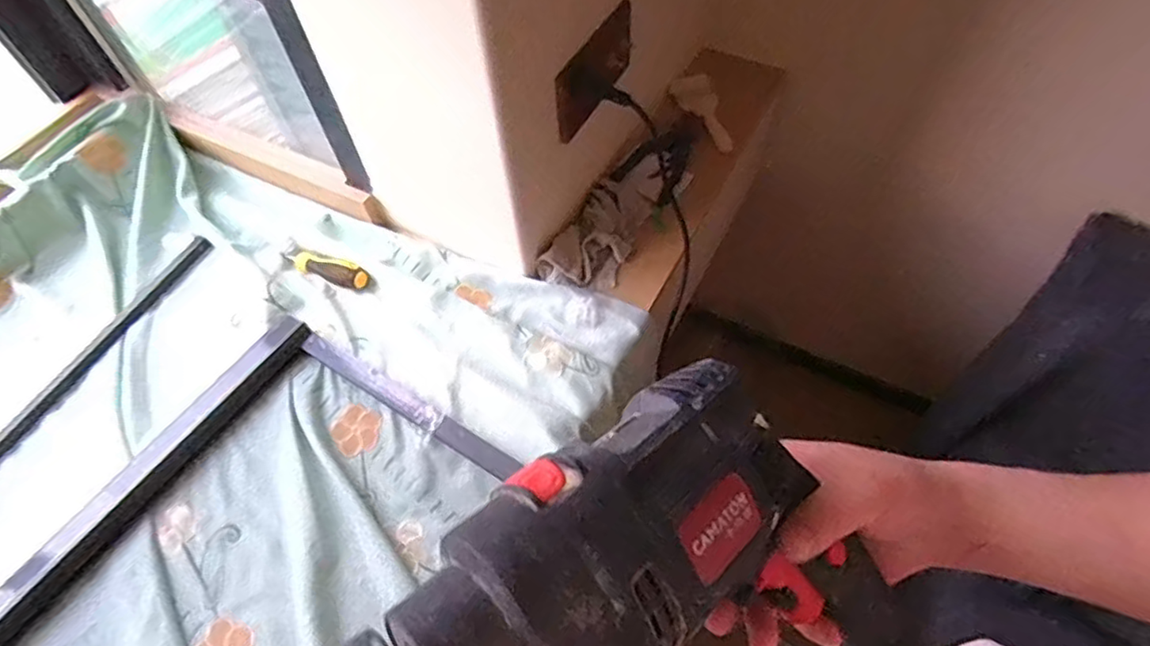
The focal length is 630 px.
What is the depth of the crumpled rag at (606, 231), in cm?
87.3
